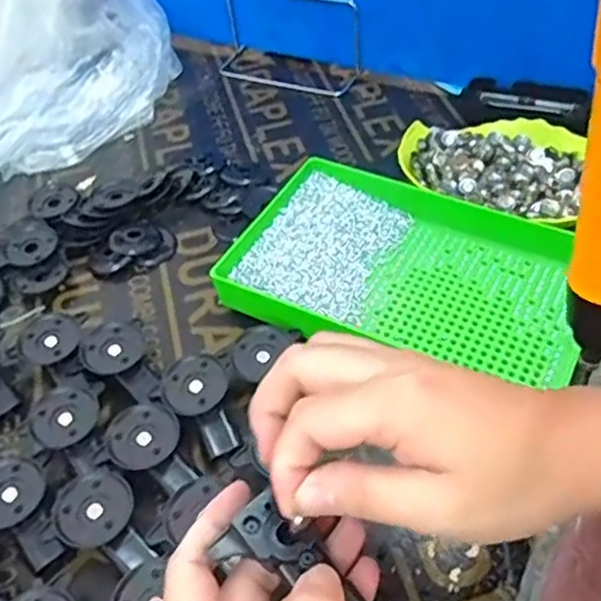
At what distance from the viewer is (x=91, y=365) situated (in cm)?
44.0

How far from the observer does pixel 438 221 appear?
1.662 feet

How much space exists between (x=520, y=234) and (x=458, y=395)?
0.864 feet

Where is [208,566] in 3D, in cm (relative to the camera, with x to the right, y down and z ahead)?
(-3.8, 11.0, 27.8)

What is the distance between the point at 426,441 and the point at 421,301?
0.24 metres

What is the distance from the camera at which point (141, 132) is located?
64.8cm

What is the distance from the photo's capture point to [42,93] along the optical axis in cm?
64.1

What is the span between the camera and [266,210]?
1.722 ft

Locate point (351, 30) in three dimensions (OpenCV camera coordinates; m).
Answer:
(0.051, -0.270, 0.660)

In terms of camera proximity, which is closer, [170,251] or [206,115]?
[170,251]

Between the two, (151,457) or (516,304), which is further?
(516,304)

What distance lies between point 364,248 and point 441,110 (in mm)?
214

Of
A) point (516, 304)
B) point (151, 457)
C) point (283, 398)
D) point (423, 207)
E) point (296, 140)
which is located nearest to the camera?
point (283, 398)

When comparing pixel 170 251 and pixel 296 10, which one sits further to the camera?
pixel 296 10

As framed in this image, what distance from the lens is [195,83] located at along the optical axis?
0.70 m

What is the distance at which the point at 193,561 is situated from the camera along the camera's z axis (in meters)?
0.28

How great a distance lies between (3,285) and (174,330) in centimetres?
14.7

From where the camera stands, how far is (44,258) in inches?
20.95

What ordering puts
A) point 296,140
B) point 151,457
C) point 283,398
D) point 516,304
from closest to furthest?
point 283,398 < point 151,457 < point 516,304 < point 296,140

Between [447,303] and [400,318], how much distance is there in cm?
3.6

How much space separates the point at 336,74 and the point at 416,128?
0.17 m

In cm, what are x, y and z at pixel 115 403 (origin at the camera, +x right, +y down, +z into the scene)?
(-12.5, 7.0, 45.2)

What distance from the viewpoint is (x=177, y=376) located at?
1.396ft
